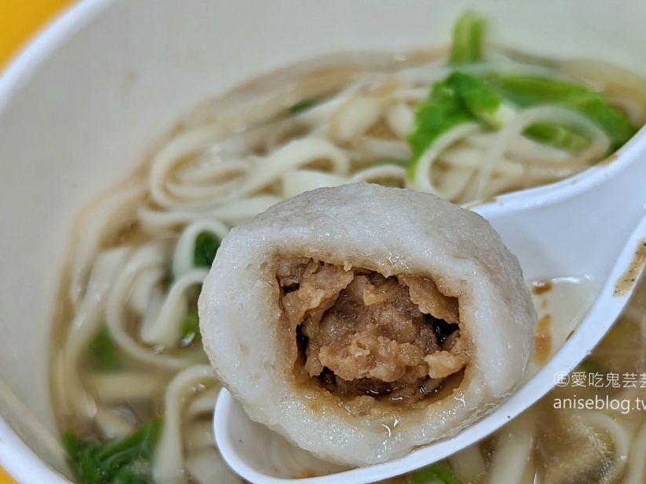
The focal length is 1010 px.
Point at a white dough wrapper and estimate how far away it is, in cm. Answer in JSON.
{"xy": [386, 252], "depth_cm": 12.0}
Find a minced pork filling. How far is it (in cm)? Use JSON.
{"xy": [371, 330], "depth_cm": 12.6}
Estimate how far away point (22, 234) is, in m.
0.16
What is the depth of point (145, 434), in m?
0.15
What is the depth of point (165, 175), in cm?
18.6
